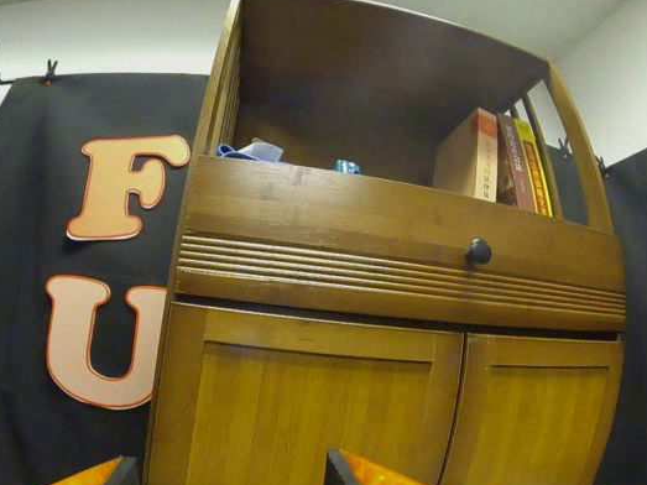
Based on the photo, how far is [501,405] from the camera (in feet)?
1.17

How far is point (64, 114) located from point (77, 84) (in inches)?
6.53

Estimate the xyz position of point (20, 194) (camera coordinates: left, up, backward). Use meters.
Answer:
(0.712, 0.154, -0.742)

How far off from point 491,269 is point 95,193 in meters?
0.82

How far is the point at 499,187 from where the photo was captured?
0.63 m

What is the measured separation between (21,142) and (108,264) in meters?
0.50

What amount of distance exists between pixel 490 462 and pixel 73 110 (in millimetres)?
1242

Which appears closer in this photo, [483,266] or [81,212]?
[483,266]

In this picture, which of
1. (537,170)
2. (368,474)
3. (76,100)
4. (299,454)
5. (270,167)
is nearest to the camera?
(368,474)

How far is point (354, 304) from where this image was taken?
0.34 metres

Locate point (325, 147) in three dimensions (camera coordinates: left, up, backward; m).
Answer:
(-0.012, 0.232, -0.840)

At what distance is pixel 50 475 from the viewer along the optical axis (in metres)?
0.60

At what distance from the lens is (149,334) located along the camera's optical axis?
0.71 m

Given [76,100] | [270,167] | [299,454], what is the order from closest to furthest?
[299,454] < [270,167] < [76,100]

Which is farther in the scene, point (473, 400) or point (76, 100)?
point (76, 100)

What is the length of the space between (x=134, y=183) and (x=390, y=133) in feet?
1.99

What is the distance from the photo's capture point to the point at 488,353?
1.188ft

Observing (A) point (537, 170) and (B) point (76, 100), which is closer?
(A) point (537, 170)

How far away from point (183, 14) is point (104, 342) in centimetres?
149.8

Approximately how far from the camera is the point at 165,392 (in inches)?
11.15

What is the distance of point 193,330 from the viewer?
30.4 cm

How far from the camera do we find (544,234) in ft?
1.37

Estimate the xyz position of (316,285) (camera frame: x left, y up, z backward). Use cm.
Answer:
(0.6, -4.2, -34.0)
